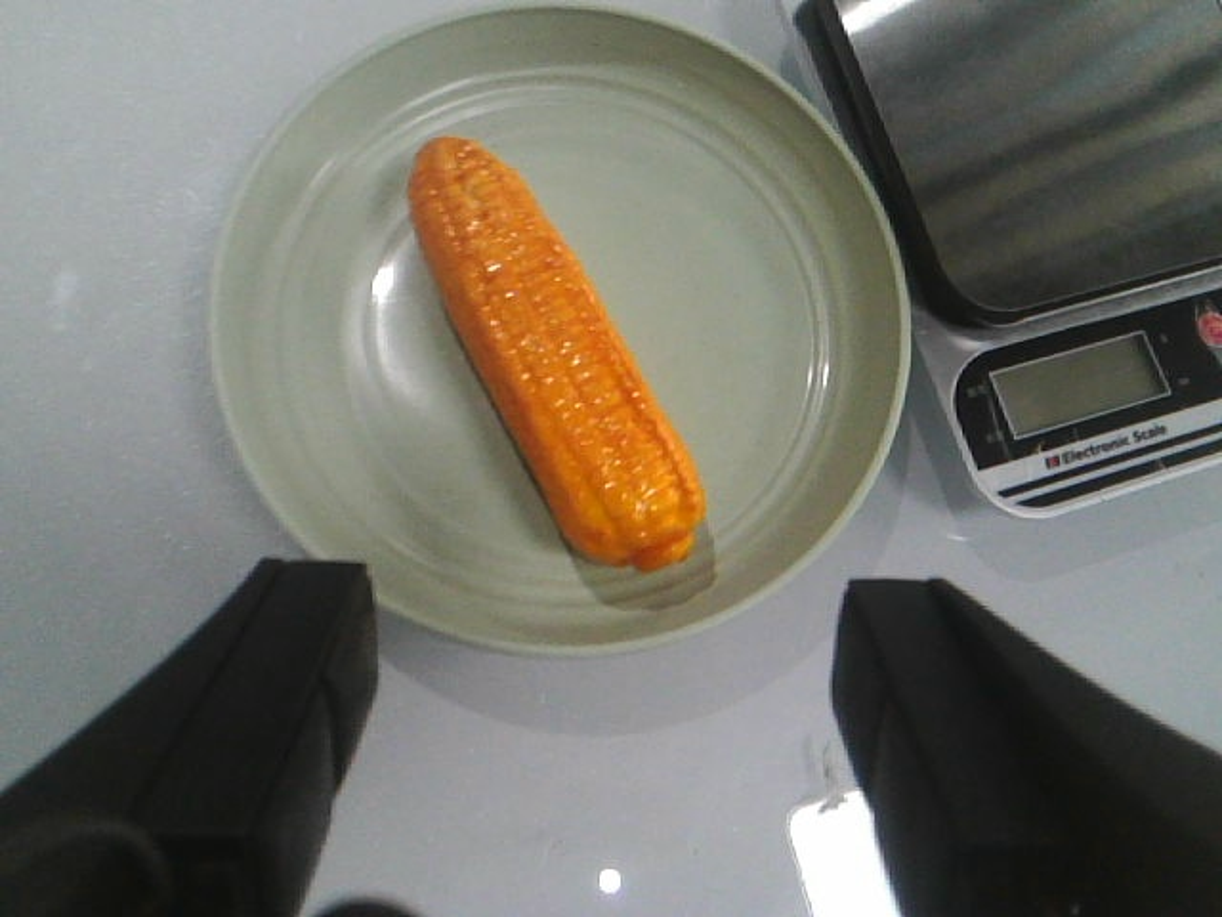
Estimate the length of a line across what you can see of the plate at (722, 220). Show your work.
True size ~ 19.4 cm
Edge pixels: (212, 329), (907, 329)
Size in the image = 907 - 212 = 695 px
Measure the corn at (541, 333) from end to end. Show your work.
True size ~ 13.6 cm
Edge pixels: (437, 137), (663, 564)
Size in the image = sqrt((663 - 437)**2 + (564 - 137)**2) = 483 px
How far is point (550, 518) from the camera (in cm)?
26.9
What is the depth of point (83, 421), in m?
0.269
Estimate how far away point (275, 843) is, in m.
0.076
